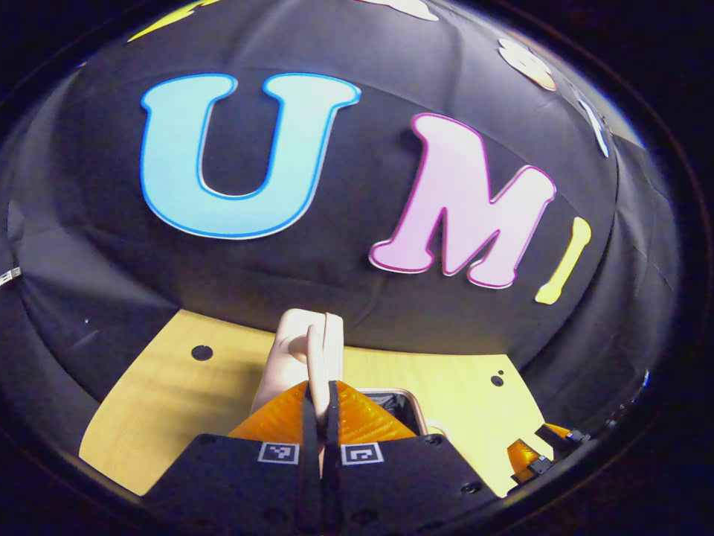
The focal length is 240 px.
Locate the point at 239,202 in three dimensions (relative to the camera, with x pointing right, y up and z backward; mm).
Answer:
(-168, 110, -307)

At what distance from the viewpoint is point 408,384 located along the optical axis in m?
0.556

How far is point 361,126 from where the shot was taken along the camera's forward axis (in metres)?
0.278

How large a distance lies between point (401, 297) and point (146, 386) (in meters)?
0.603

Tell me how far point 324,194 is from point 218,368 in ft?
1.573

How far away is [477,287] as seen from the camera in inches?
18.79

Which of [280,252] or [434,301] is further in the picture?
[434,301]

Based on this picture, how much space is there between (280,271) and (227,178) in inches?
7.76

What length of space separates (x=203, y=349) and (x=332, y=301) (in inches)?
14.05

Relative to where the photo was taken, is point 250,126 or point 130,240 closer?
point 250,126

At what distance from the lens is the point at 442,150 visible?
30.5 cm

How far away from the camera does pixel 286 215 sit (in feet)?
1.096

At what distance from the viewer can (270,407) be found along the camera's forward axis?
92mm

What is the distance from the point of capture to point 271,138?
0.268 meters

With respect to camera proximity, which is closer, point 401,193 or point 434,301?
point 401,193

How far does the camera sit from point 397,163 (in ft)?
1.038

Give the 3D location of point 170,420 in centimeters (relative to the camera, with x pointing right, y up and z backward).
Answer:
(-34.9, -33.9, -26.2)
